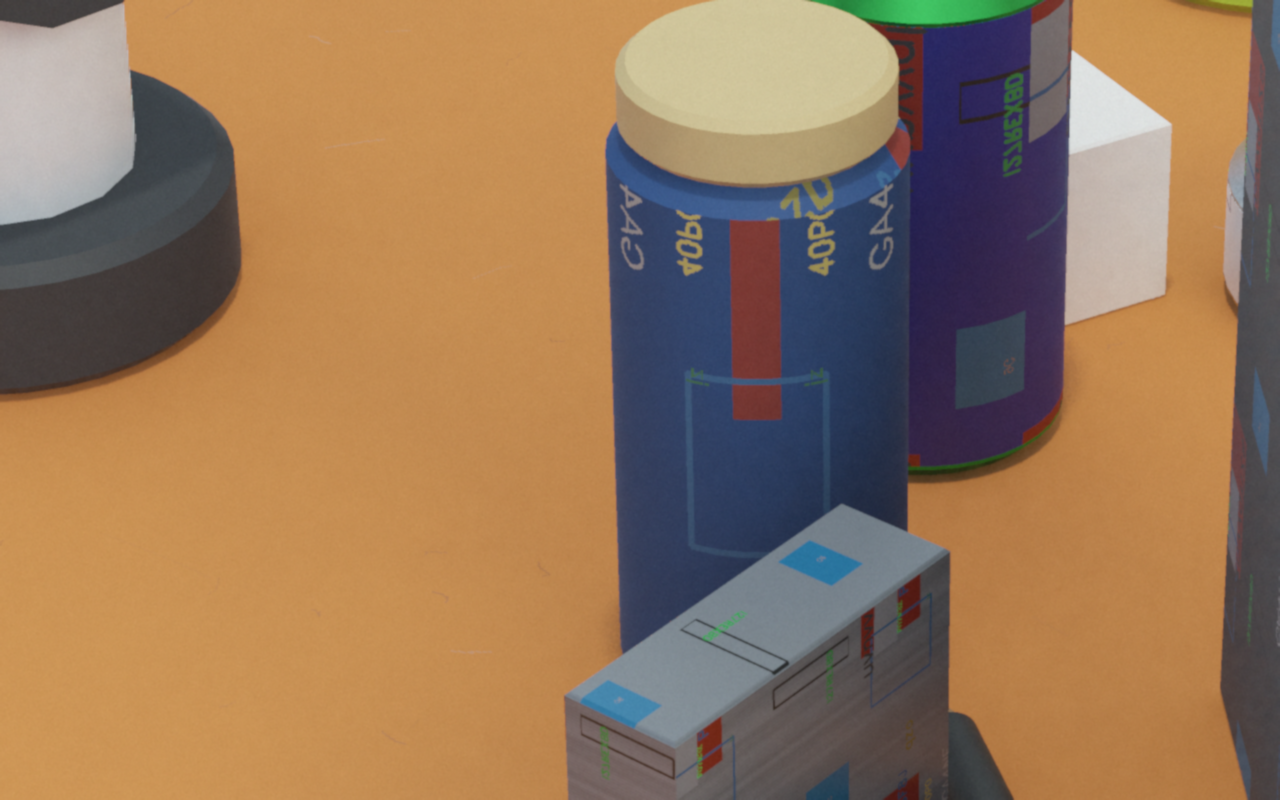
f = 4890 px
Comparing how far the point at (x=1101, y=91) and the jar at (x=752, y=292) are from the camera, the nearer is the jar at (x=752, y=292).
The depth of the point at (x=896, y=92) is 98 centimeters.
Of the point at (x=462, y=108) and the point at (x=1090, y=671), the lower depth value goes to the point at (x=1090, y=671).
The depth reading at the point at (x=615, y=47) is 130 centimeters.
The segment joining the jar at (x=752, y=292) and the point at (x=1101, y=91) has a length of 22 centimeters.
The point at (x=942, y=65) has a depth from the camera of 106 centimeters.
